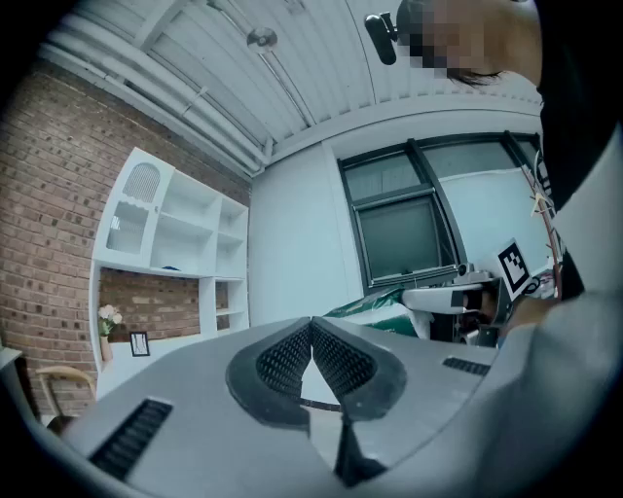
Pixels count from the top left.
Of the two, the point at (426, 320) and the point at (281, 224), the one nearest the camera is the point at (426, 320).
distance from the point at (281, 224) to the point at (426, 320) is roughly 1.4 metres
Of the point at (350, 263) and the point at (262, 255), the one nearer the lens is the point at (350, 263).
